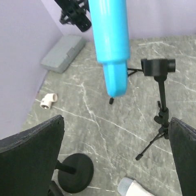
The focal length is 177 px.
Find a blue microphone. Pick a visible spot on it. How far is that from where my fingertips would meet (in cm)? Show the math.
Where the fingertips would meet: pixel (116, 119), depth ≈ 14.9 cm
Blue microphone: pixel (111, 45), depth ≈ 15.3 cm
Forward = object depth - fingertip depth = 15.3 - 14.9 = 0.4 cm
Right of the fingertips ≈ -0.4 cm
Down from the fingertips ≈ -6.4 cm
Total distance = √(forward² + right² + down²) = √(0.4² + (-0.4)² + (-6.4)²) = 6.4 cm
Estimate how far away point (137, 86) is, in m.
0.63
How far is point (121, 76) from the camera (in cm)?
16.6
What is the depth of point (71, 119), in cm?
63.0
